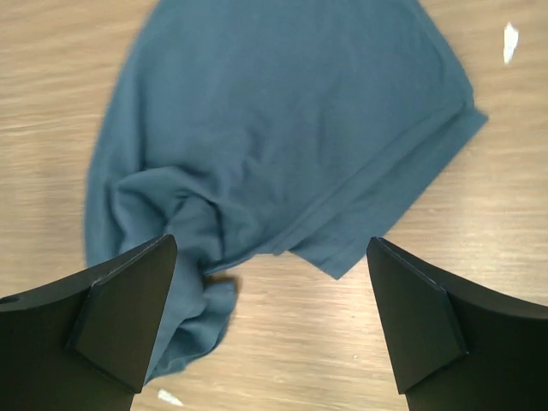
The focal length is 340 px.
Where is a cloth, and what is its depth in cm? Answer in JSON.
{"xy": [272, 126], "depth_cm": 34.2}
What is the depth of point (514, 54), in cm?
27.6
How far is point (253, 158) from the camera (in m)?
0.35
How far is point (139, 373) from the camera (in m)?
0.11
